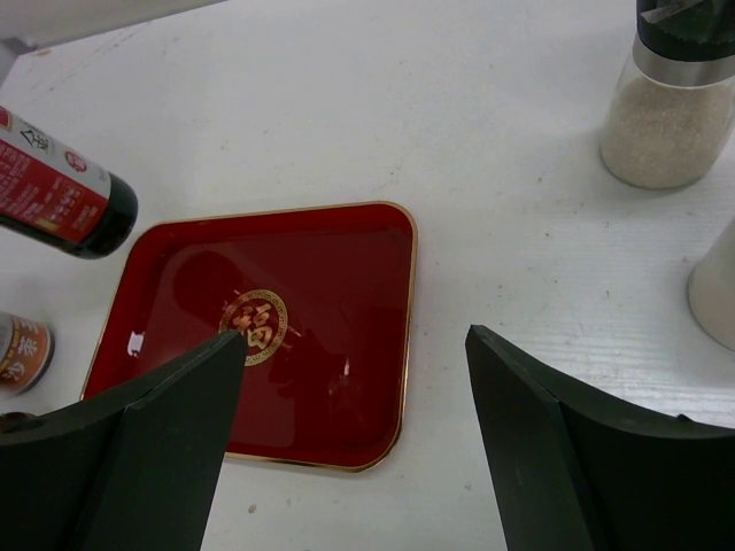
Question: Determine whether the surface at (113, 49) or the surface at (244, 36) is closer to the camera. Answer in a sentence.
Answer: It's the surface at (244, 36).

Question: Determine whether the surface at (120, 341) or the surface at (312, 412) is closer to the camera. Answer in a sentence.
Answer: It's the surface at (312, 412).

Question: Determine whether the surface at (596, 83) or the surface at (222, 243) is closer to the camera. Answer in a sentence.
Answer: It's the surface at (596, 83).

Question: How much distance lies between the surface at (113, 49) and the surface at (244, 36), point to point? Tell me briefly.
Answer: About 20.1 cm.

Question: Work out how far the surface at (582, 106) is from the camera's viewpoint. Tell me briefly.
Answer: Maybe 30.2 cm.

